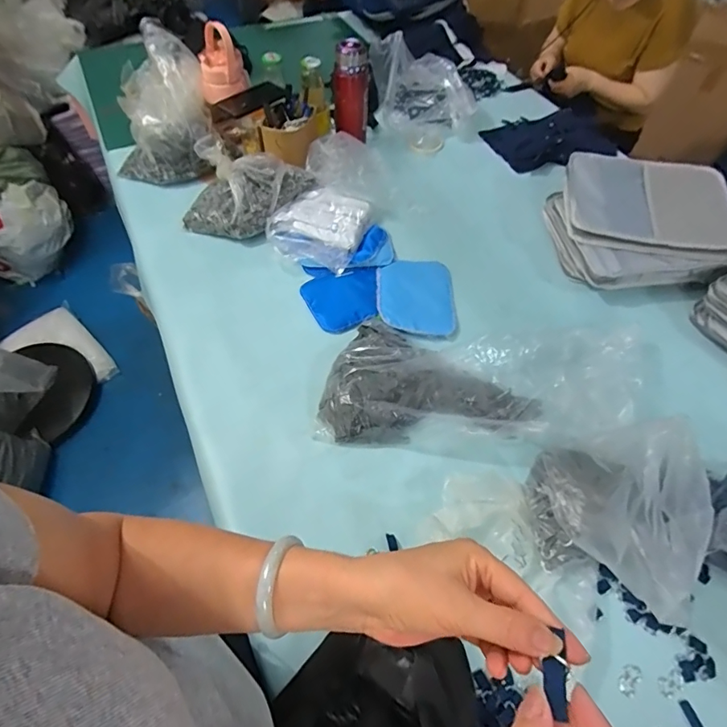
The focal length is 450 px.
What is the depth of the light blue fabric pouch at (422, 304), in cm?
87.9
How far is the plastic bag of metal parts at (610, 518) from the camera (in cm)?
55.4
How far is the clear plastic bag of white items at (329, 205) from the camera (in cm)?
98.4
